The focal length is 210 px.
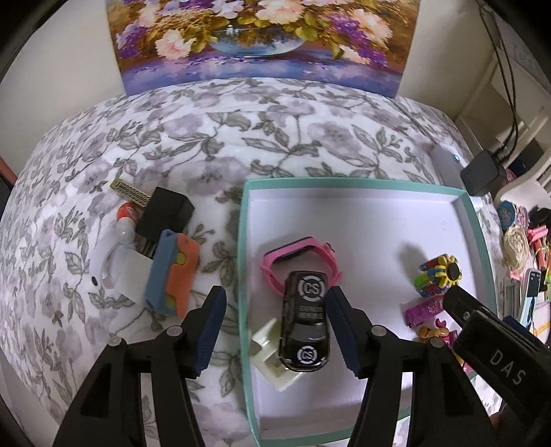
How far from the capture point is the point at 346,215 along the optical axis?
0.208m

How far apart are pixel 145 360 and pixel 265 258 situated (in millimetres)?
124

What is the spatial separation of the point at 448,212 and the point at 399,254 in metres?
0.123

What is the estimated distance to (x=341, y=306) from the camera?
0.096 metres

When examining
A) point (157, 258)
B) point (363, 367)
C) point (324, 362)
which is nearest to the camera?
point (363, 367)

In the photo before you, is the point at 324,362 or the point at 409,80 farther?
the point at 409,80

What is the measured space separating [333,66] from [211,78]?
9.28 inches

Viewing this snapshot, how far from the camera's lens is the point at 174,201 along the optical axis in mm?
181

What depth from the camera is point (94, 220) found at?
0.204 meters

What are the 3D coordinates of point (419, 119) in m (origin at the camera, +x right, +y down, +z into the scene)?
(0.289, -0.232, 0.300)

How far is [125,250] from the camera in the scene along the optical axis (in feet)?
0.614

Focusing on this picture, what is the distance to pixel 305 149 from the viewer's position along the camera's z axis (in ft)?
0.799

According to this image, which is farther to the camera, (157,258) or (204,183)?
(204,183)

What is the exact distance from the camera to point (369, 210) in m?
0.211

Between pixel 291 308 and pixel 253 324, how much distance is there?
5.5 cm

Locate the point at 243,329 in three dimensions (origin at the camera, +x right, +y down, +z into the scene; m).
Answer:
(-0.023, 0.069, 0.144)

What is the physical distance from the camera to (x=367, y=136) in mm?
260

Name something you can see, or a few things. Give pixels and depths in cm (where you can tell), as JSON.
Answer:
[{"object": "black toy car", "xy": [305, 319], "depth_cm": 12.3}, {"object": "black block", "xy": [165, 209], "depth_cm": 17.9}, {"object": "teal-rimmed tray", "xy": [241, 275], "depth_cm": 16.0}, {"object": "flower painting", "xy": [261, 41]}, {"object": "pink watch", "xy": [300, 257], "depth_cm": 18.9}]
